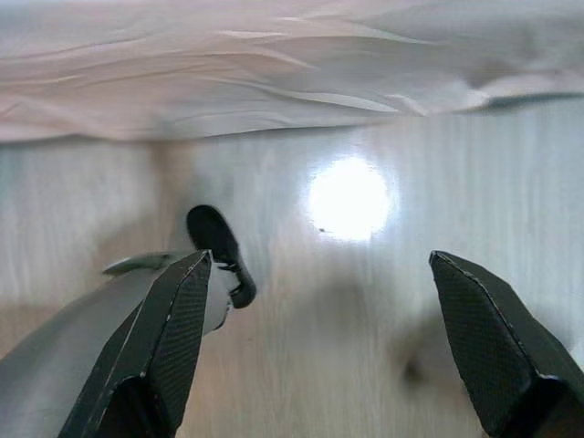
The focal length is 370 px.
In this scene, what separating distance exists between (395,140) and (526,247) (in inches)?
11.89

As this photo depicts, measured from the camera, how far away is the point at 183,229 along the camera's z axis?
0.641 meters

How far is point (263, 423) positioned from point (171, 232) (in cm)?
38.2

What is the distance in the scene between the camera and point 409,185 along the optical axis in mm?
622

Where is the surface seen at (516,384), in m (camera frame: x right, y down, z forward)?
(0.043, 0.032, 0.070)

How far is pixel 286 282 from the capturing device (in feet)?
2.118

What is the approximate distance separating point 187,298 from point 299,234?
550 millimetres

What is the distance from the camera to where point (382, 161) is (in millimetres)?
607

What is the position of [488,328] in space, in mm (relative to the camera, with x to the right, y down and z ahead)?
(43, 25, 80)

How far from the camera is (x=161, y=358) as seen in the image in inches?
2.88

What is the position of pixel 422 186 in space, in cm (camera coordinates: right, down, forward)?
(22.0, -4.7, 62.5)

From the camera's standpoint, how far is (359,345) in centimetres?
65.6

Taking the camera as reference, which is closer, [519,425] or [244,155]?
[519,425]

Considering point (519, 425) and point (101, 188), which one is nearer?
point (519, 425)

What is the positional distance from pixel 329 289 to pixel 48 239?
19.62 inches

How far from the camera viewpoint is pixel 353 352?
0.657 metres

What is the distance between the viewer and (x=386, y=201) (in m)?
0.632

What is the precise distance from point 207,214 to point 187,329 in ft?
1.666

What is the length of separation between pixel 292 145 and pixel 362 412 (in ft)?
1.606

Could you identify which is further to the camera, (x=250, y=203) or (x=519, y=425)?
(x=250, y=203)

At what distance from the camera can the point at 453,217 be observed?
630mm
